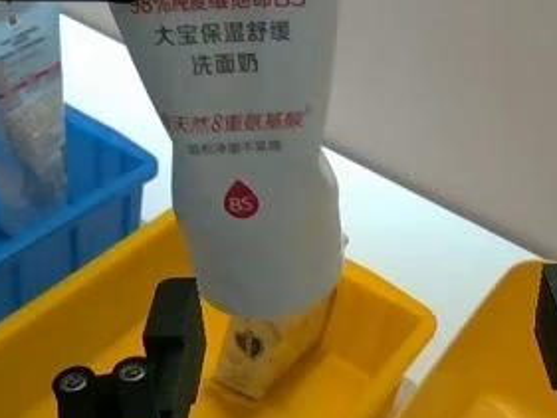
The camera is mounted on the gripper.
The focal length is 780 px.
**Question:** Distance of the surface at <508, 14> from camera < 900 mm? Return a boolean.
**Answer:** true

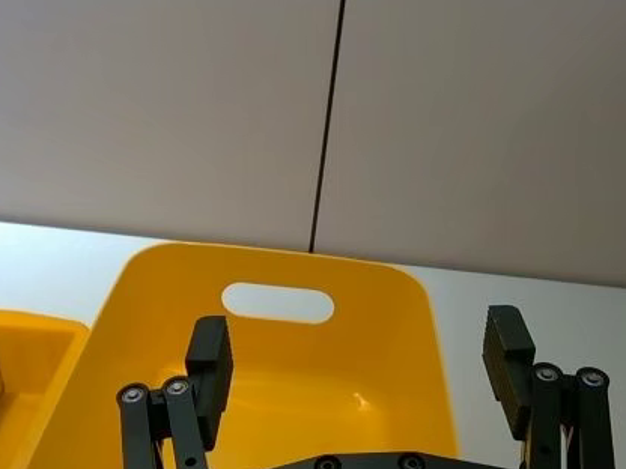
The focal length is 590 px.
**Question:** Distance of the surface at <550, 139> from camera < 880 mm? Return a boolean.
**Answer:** true

